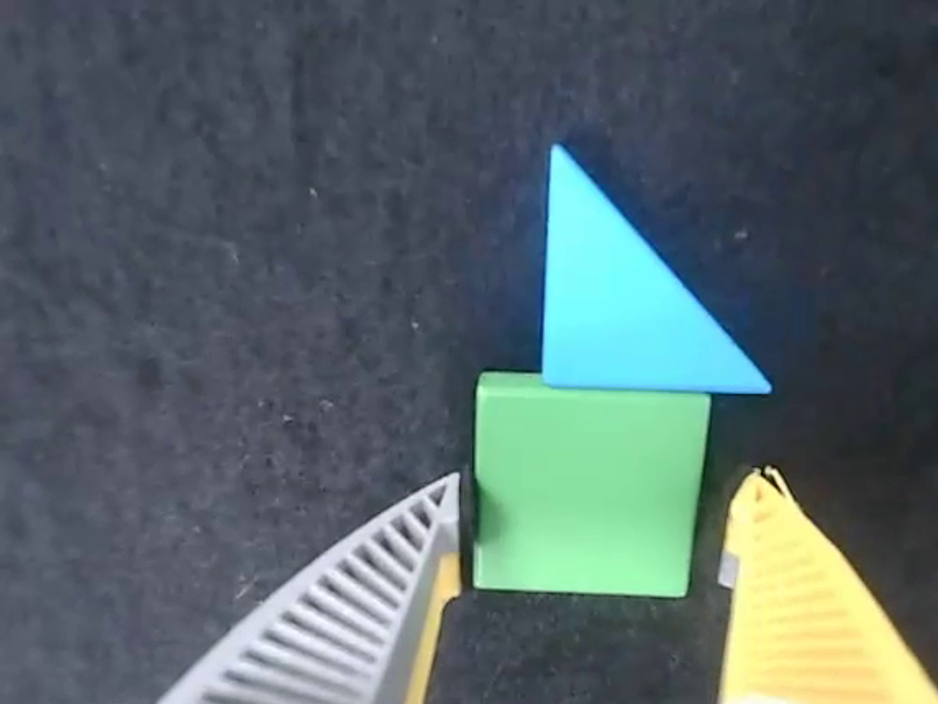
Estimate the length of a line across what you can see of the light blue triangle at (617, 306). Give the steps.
True size: about 2.4 cm
Edges: (541, 374), (667, 264)
Size in the image = sqrt((667 - 541)^2 + (374 - 264)^2) = 167 px
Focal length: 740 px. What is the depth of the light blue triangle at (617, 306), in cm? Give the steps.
Depth = focal length * true size / size in the image = 740 * 2.4 / 167 = 10.6 cm
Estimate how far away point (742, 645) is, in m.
0.089
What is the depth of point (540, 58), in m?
0.103
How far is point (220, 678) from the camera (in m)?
0.083
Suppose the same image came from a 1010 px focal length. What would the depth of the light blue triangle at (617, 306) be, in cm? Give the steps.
Depth = focal length * true size / size in the image = 1010 * 2.4 / 167 = 14.5 cm
